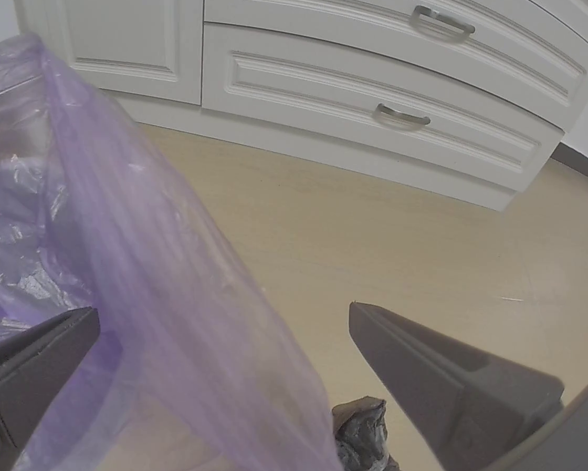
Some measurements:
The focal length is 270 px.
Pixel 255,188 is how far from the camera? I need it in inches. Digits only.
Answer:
20.3
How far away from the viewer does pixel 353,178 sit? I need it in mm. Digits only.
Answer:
602
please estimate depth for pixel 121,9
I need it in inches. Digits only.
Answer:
12.7
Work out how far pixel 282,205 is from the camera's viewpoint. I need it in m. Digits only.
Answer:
0.508
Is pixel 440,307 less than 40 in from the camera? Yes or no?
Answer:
yes
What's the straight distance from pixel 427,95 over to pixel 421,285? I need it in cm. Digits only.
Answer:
33.0
